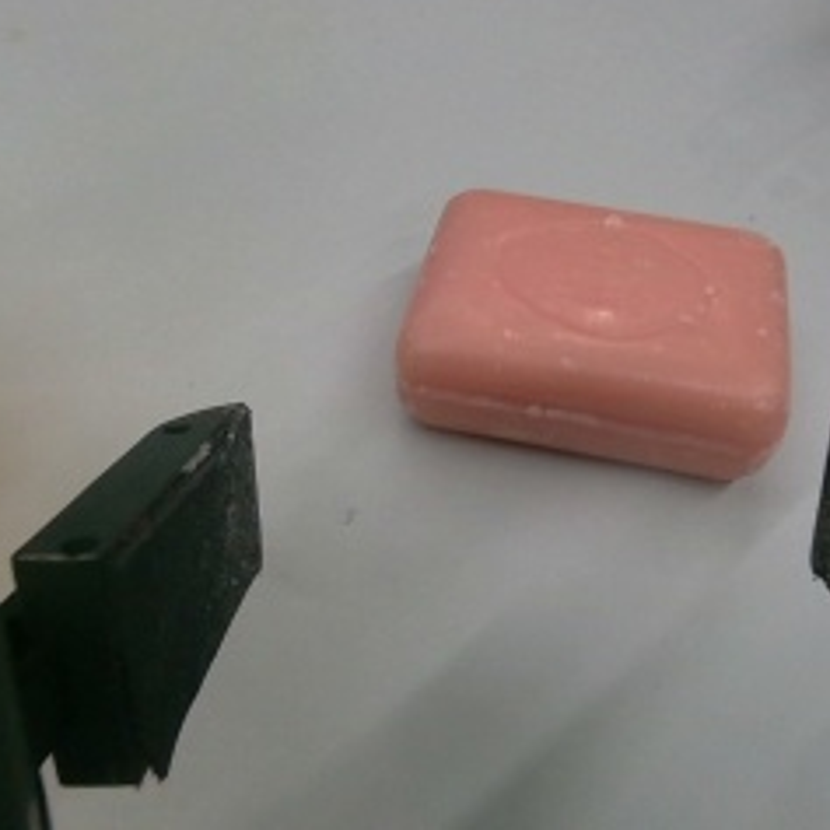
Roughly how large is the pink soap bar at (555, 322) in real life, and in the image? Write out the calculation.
Physical span ≈ 7.4 cm
Endpoints: (414, 296), (789, 366)
Span in pixels = √((789 - 414)² + (366 - 296)²) = 381 px
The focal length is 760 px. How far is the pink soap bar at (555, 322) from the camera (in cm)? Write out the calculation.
Depth = focal length · physical span / span in pixels = 760 · 7.4 / 381 = 14.8 cm
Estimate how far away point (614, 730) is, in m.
0.132
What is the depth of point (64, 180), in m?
0.209
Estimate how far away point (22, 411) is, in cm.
16.5
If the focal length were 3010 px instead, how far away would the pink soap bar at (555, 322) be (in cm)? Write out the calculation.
Depth = focal length · physical span / span in pixels = 3010 · 7.4 / 381 = 58.5 cm
